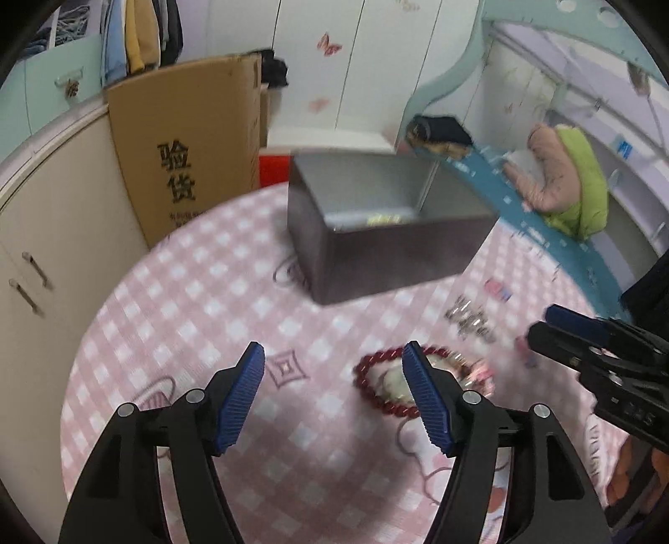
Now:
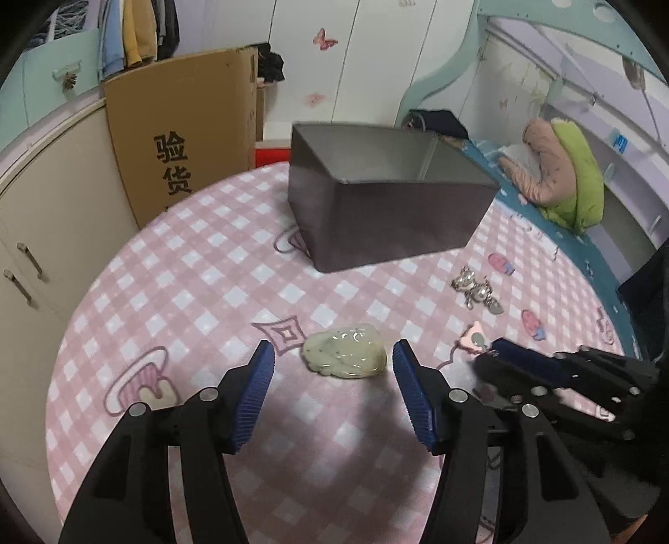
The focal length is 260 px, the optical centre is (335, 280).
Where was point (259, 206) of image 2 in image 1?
[259, 234]
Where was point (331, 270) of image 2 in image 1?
[329, 303]
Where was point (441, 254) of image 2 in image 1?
[437, 283]
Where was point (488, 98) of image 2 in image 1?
[492, 104]
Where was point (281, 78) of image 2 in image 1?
[285, 84]
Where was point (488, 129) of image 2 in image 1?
[493, 134]
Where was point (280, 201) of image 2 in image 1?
[280, 227]
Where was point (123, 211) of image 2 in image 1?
[127, 218]
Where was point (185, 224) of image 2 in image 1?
[187, 252]
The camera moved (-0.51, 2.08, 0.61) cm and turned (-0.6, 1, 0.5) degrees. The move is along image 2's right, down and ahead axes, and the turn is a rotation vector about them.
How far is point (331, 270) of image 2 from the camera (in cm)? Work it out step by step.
Match in image 1: (329, 303)
Lens distortion: small
With the camera's turn undone = (329, 303) rotated by (0.6, -1, -0.5) degrees = (325, 300)
Disparity in y = 300 - 270 = 30 px
Pixels from centre = 300 - 280 = 20 px
Depth = (focal length * move down - pixels from centre * move ahead) / disparity = (260 * 2.08 - 20 * 0.61) / 30 = (540.8 - 12.2) / 30 = 528.6 / 30 = 17.6 cm
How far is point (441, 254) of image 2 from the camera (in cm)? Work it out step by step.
Match in image 1: (437, 283)
Lens distortion: too large to triangulate
Estimated depth ~ 20.3 cm
